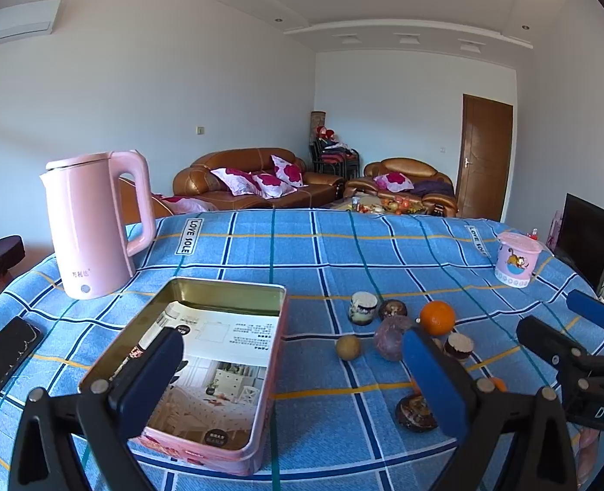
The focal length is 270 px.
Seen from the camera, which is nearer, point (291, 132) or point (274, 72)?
point (274, 72)

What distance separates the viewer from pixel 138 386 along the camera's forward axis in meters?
0.062

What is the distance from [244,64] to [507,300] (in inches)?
140.51

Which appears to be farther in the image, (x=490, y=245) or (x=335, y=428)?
(x=490, y=245)

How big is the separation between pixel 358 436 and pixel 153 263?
41.0 centimetres

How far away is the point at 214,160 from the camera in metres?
2.539

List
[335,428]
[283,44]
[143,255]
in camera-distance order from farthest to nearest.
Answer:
1. [283,44]
2. [143,255]
3. [335,428]

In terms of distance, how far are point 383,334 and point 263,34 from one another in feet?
13.341

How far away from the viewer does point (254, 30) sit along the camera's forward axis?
266.2cm

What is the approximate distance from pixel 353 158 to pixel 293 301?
406.9 cm

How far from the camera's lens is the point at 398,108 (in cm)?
370.3

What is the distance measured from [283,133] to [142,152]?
2285mm

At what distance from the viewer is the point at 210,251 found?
43.8cm

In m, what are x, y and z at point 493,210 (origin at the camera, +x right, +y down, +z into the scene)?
(3.132, -0.589, 3.474)

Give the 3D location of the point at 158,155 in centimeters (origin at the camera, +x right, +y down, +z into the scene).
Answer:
(-136.5, -87.1, 216.2)

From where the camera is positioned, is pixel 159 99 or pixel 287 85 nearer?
pixel 159 99

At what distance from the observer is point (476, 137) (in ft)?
10.723

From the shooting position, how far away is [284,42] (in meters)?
3.221

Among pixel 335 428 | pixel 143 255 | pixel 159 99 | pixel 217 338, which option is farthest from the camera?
pixel 159 99

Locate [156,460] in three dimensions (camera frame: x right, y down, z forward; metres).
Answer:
(-0.107, 0.160, 0.125)

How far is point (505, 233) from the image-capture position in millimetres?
429

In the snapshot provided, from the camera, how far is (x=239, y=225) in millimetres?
495

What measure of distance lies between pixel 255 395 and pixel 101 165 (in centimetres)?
35.9
